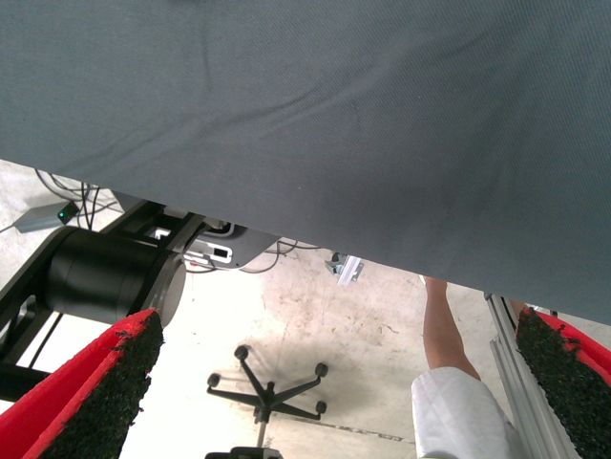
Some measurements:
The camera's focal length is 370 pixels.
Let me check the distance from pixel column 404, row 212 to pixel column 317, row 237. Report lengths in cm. Somewhere around 5.6 cm.
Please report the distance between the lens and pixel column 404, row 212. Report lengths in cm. 21.6 cm.
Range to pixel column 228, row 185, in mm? 217 mm from the camera.
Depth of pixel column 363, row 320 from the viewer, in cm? The depth is 156.0 cm.
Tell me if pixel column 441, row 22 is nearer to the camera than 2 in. Nope
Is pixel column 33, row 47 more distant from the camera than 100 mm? Yep
